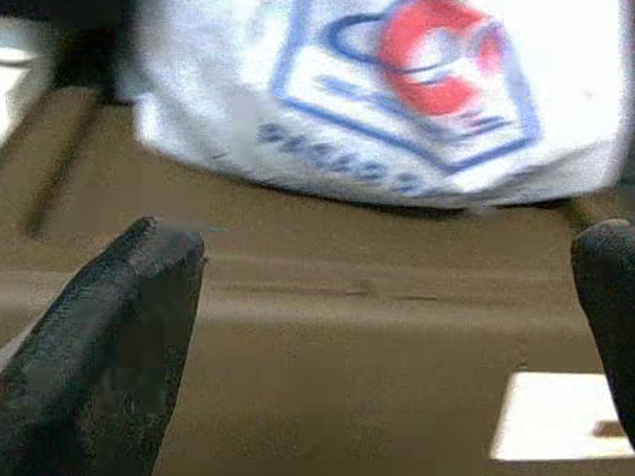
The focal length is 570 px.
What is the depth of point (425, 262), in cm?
32.5
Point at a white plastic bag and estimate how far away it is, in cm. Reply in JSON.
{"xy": [372, 36], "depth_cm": 28.9}
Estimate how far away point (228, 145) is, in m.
0.31
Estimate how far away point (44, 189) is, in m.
0.29
